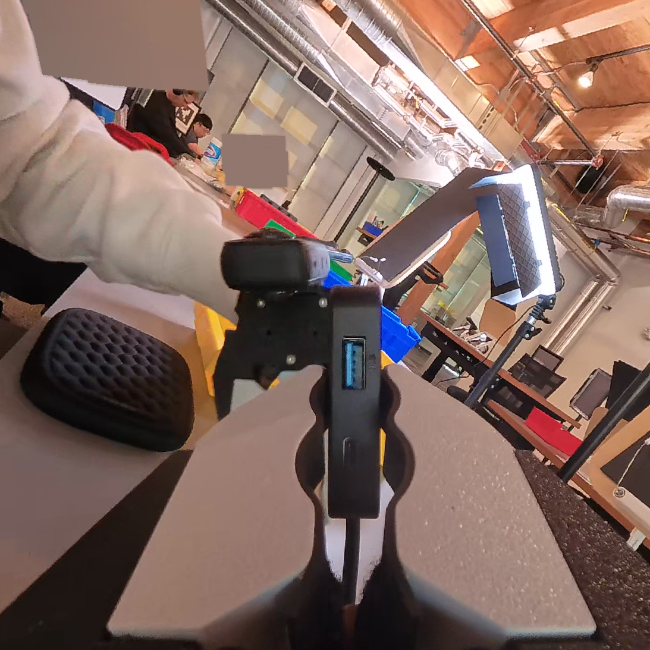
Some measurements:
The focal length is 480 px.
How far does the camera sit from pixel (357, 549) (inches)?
5 inches

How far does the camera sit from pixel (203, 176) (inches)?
102 inches

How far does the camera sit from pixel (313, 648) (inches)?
9 inches

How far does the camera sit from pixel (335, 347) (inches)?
5 inches

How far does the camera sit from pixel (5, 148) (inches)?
14 inches

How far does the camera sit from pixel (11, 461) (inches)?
11 inches

